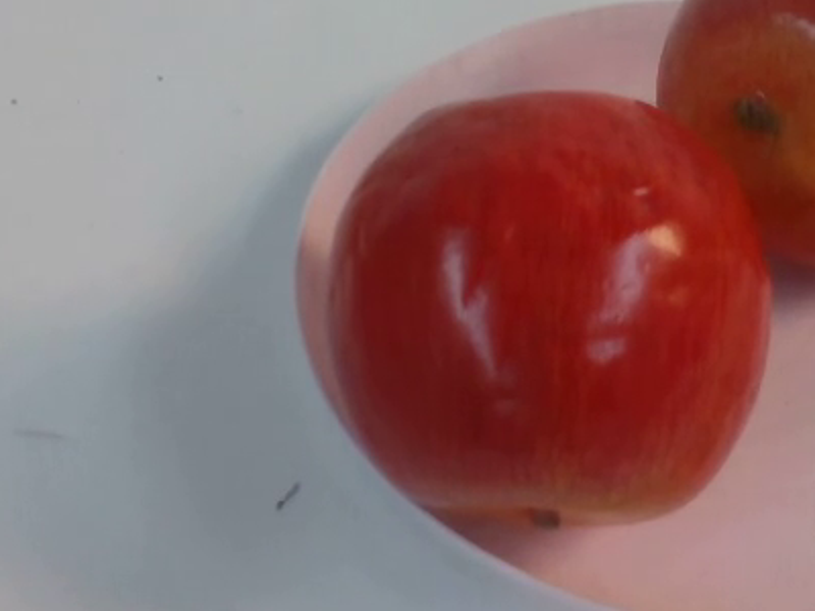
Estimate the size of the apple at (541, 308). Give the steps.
Real size ≈ 7.6 cm
Edges: (329, 308), (769, 308)
Size in pixels = 769 - 329 = 440 px
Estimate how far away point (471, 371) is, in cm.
19.4
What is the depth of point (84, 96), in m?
0.350
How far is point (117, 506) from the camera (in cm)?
25.1
